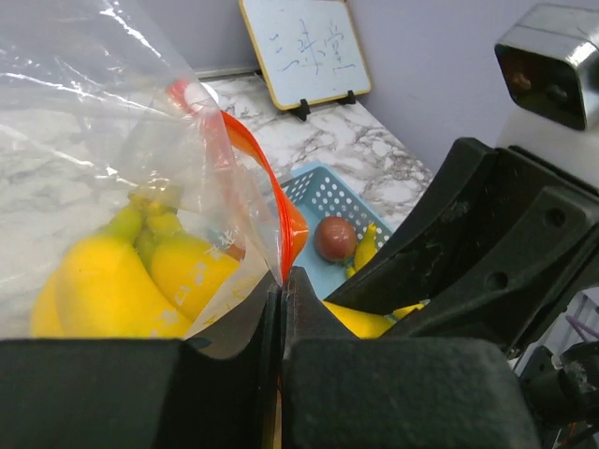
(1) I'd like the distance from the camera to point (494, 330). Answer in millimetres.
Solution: 174 millimetres
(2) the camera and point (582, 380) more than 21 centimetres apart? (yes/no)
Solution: yes
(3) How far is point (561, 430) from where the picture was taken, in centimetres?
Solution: 49.8 centimetres
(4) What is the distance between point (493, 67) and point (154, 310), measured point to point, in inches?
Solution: 29.3 inches
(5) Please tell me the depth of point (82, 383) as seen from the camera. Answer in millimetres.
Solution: 31 millimetres
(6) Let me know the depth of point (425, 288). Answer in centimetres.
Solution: 21.2 centimetres
